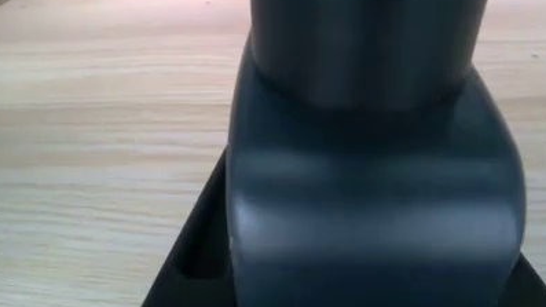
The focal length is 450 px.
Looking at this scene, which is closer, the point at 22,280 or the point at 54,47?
the point at 22,280

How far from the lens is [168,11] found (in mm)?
397

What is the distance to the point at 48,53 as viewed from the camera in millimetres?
363

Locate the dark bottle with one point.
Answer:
(369, 175)

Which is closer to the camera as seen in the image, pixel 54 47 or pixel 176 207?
pixel 176 207

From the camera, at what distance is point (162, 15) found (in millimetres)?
392

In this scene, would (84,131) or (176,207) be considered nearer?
(176,207)

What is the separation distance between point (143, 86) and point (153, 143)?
0.236 ft

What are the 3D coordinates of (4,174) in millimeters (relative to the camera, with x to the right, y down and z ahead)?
(-141, 11, 245)

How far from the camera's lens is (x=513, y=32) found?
0.940 ft

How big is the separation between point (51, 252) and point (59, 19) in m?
0.285

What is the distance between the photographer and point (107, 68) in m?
0.331

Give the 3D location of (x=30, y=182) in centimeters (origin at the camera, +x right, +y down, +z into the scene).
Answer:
(-12.3, 1.5, 23.6)

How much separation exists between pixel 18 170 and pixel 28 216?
44mm

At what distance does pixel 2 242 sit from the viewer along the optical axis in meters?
0.204

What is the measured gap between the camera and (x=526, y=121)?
8.49 inches

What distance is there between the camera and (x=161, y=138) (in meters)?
0.251

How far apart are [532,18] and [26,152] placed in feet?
1.079
